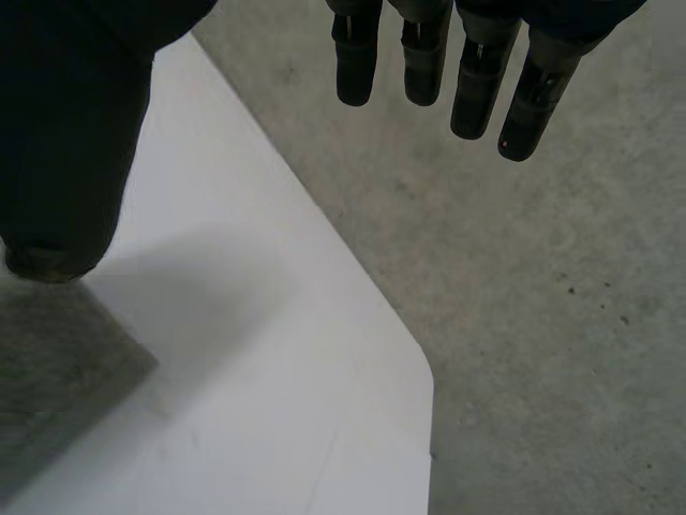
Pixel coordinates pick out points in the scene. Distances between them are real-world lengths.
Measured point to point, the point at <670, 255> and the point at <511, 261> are 17 centimeters apart.
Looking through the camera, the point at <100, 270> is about 23 centimeters away.
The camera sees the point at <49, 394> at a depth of 18 centimeters.
